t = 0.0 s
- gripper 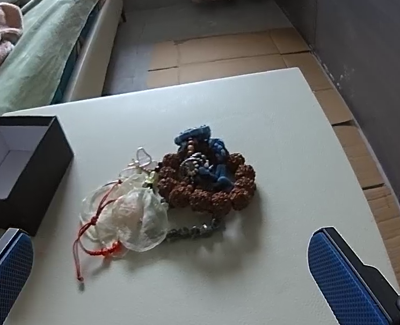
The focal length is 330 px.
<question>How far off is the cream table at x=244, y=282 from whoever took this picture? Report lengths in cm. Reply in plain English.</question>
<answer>That's 24.6 cm.</answer>
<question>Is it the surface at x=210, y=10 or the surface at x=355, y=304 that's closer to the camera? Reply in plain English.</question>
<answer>It's the surface at x=355, y=304.</answer>
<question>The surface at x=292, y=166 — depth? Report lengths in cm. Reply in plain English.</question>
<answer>Around 31.6 cm.</answer>
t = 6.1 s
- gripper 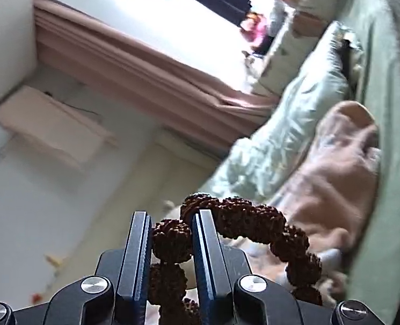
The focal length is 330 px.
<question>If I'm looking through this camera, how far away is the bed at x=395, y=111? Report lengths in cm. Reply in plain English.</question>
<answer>Roughly 58.8 cm from the viewpoint.</answer>
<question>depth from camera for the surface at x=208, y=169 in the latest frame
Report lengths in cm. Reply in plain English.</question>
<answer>269.8 cm from the camera.</answer>
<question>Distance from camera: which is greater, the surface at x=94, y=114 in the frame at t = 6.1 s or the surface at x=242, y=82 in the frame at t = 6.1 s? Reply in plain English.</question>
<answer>The surface at x=94, y=114 in the frame at t = 6.1 s lies farther out.</answer>
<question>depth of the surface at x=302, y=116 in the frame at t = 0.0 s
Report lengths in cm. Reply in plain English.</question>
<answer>It's 36.1 cm away.</answer>
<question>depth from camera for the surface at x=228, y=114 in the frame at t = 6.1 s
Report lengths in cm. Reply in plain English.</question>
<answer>About 224.7 cm from the camera.</answer>
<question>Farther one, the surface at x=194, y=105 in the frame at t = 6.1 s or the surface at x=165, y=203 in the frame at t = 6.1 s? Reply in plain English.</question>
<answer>The surface at x=194, y=105 in the frame at t = 6.1 s is deeper.</answer>
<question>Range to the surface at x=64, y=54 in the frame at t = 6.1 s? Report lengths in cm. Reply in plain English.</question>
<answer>244.1 cm, roughly.</answer>
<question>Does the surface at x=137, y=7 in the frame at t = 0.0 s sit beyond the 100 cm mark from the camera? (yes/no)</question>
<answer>yes</answer>
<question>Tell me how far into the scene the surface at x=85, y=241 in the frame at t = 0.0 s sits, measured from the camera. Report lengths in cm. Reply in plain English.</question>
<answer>28.7 cm or so.</answer>
